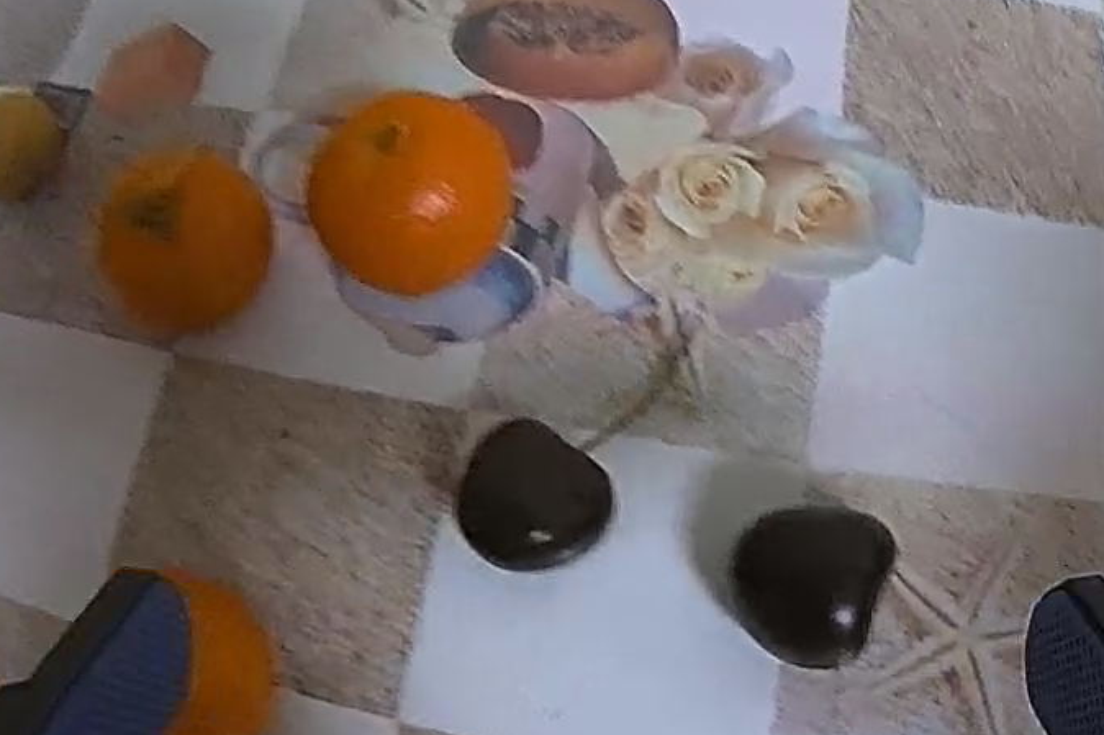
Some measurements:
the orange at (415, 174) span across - 0.04 m
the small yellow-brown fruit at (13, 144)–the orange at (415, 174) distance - 0.11 m
